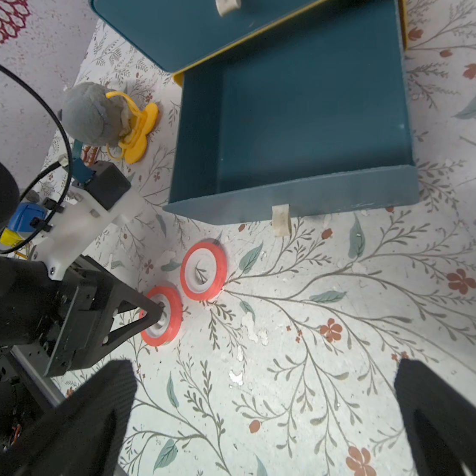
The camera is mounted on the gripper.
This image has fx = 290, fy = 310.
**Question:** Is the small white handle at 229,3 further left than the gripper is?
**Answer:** yes

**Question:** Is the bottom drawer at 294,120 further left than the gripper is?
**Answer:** no

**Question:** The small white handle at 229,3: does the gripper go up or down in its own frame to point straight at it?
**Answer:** up

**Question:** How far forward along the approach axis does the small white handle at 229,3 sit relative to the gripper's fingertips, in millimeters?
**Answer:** about 144 millimeters

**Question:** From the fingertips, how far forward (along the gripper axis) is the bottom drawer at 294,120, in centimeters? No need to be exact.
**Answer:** about 21 centimeters

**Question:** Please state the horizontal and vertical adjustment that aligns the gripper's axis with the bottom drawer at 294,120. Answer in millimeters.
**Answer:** 26 millimeters to the right / 43 millimeters up

